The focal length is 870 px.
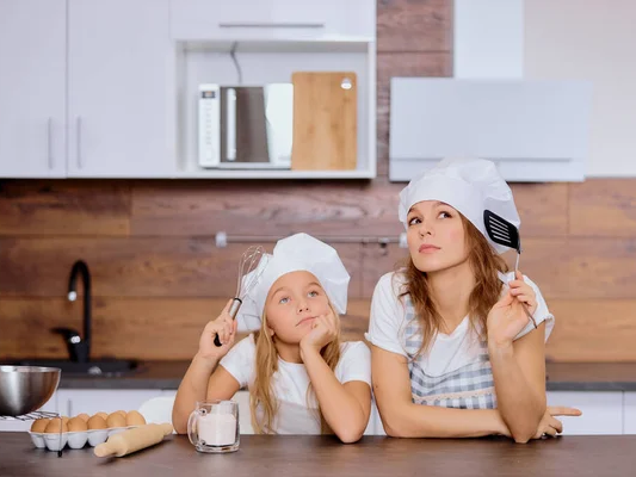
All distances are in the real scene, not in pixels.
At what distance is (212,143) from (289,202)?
0.42 metres

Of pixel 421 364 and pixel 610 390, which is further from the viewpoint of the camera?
pixel 610 390

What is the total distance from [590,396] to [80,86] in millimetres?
1962

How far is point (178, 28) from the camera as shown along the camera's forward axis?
9.61 ft

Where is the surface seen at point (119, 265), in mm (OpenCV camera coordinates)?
(-744, 101, 3294)

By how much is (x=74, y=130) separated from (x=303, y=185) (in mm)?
844

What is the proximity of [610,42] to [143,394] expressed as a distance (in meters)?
2.10

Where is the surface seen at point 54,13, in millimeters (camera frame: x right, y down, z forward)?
(-885, -755, 2947)

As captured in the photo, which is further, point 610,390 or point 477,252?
point 610,390

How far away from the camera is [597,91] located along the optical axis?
128 inches

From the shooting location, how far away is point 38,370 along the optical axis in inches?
57.4

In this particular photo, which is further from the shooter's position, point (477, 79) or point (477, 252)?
point (477, 79)

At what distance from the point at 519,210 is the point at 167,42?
1.40 meters

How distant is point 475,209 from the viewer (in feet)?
6.33

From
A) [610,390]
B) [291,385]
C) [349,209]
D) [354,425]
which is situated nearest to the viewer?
[354,425]

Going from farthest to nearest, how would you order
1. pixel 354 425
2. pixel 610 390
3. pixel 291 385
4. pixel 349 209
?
pixel 349 209 → pixel 610 390 → pixel 291 385 → pixel 354 425

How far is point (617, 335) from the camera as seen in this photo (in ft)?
10.6

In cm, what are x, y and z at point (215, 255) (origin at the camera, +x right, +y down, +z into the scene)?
(-38, 6, 328)

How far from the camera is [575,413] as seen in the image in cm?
184

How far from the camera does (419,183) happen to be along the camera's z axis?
1.97 meters

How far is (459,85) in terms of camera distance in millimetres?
2900

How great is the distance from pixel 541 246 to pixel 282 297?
1523mm

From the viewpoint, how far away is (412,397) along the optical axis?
190cm
